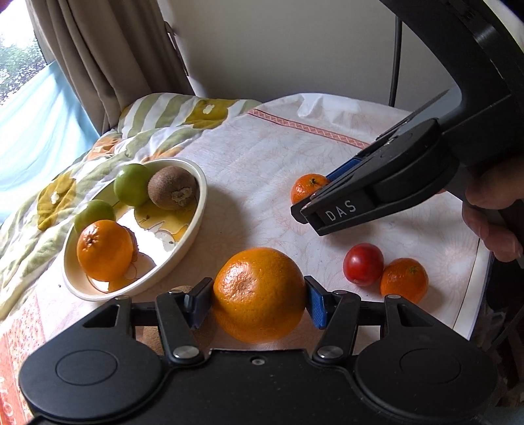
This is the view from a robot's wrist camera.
Counting items across the picture from one side, which side, right or left, should you count from for the large orange at [259, 289] to be counted before the kiwi?
Right

After img = np.fliplr(img), which side of the kiwi is the large orange at [259, 289] on, right or left?
Left

A helper must lay a rope straight from the camera to one object. Which requires the longest rope, the large orange at [259, 289] or the kiwi?
The kiwi

